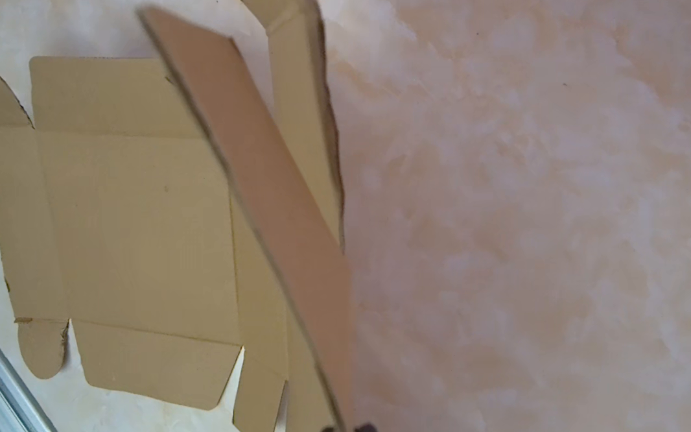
1. What's the z-distance of the spot at pixel (223, 303) from the camera?
[A] 309 mm [B] 551 mm [C] 174 mm
[A]
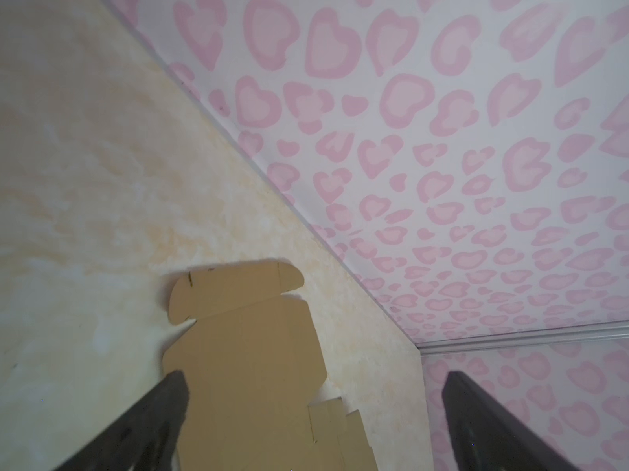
2. What's the z-distance of the spot at pixel (124, 222) from the camera?
[A] 413 mm [B] 675 mm [C] 252 mm
[C]
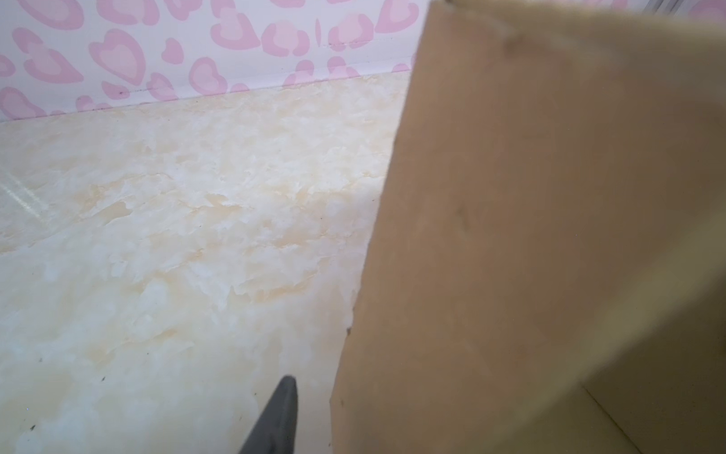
3. What's the z-distance of the spot at pixel (44, 130) from the camera?
[A] 401 mm [B] 838 mm
[A]
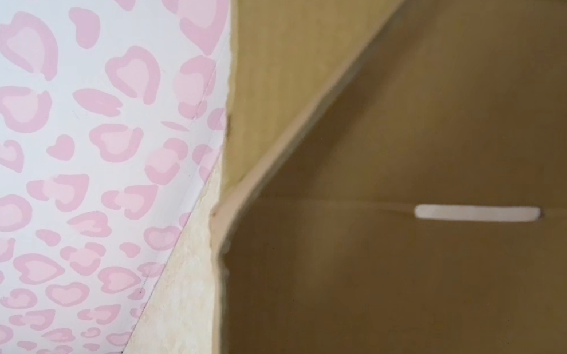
4. What's the z-distance of the spot at pixel (87, 345) from the camera?
[A] 469 mm [B] 707 mm
[B]
